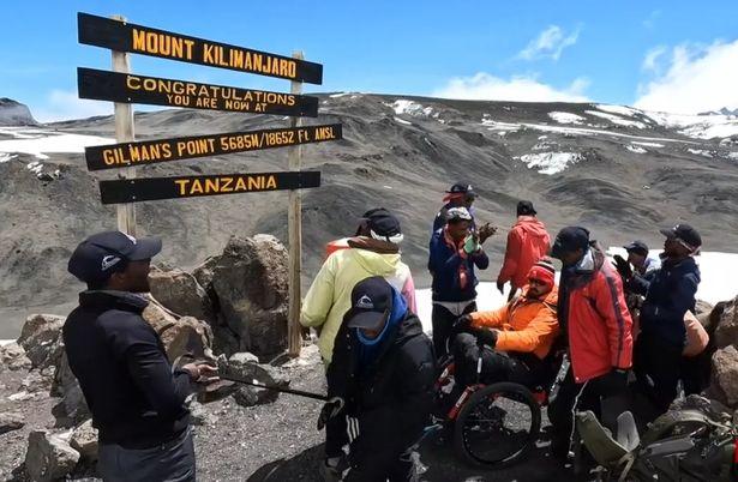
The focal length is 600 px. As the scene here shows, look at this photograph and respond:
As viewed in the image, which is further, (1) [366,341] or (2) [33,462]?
(2) [33,462]

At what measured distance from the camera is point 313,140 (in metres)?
7.09

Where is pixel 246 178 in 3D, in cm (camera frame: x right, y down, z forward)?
(-131, -67, 643)

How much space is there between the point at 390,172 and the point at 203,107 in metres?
26.3

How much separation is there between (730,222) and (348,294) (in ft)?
95.3

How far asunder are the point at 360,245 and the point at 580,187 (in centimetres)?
3160

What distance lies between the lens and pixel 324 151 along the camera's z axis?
118ft

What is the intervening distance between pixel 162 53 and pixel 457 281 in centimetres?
351

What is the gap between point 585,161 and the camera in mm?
40188

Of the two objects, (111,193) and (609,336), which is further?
(111,193)

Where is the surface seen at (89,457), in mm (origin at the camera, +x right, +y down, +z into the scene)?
(-2299, 1781, 4949)

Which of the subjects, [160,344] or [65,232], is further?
[65,232]

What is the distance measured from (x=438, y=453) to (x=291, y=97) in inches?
163

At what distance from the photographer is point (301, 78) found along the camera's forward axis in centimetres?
686

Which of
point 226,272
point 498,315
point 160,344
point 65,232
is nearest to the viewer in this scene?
point 160,344

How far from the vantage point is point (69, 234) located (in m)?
20.0

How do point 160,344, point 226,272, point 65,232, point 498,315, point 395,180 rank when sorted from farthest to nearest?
1. point 395,180
2. point 65,232
3. point 226,272
4. point 498,315
5. point 160,344

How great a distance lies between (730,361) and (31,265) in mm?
18490

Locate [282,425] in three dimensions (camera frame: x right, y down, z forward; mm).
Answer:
(-807, 1721, 5625)

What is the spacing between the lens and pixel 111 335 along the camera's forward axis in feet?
8.75

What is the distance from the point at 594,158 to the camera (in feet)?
132

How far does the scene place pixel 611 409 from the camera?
5.06 metres

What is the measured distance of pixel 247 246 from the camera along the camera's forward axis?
7.28 metres
